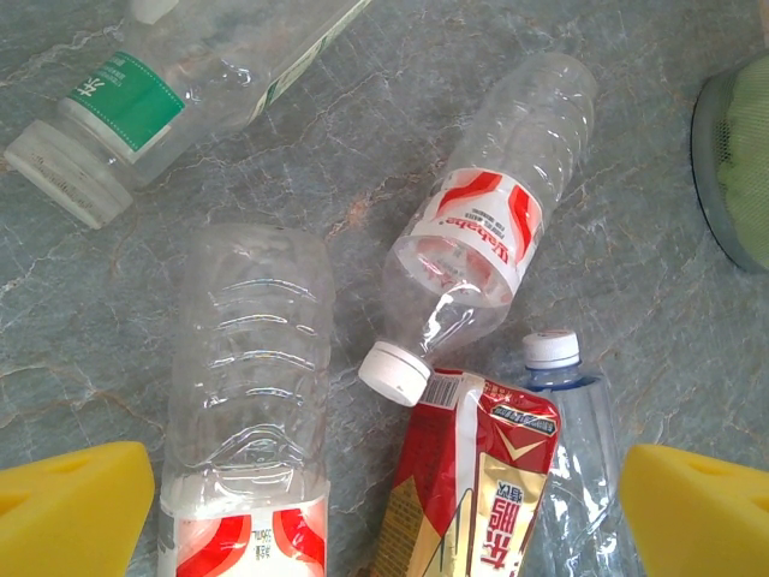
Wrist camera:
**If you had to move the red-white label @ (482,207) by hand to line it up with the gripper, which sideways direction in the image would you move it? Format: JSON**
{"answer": "left"}

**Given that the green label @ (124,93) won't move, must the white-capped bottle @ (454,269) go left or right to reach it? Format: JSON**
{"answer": "left"}

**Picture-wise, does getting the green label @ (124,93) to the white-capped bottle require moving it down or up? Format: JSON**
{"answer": "down"}

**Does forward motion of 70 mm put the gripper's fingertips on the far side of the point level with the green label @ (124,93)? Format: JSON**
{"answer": false}

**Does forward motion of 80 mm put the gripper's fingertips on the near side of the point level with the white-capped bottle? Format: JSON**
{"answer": true}

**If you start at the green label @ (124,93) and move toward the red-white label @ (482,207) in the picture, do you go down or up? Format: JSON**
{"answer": "down"}

